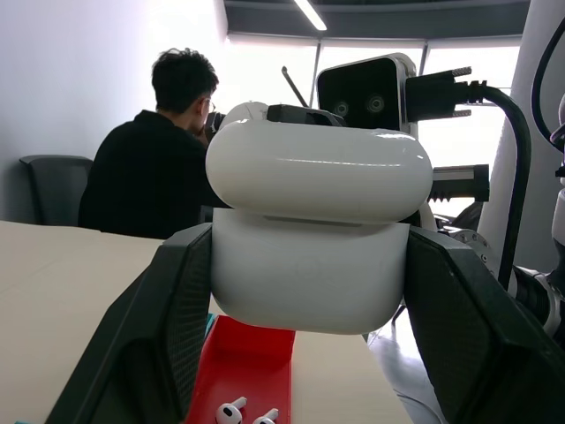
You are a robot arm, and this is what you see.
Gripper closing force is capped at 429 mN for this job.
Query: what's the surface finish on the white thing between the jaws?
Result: smooth and glossy
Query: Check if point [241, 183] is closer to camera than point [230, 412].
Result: Yes.
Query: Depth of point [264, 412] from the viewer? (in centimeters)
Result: 29.5
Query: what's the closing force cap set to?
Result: The closing force cap is 429 mN.
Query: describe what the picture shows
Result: A dark gripper holds a glossy white case above a table with a red tray containing white earbuds, while a person in black sits in the background.
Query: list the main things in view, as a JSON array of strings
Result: ["white case", "gripper jaws", "red tray", "white earbuds", "table", "person in black", "chair", "camera-like device", "black cable", "windows", "ceiling light"]
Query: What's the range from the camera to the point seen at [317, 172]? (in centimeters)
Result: 7.7
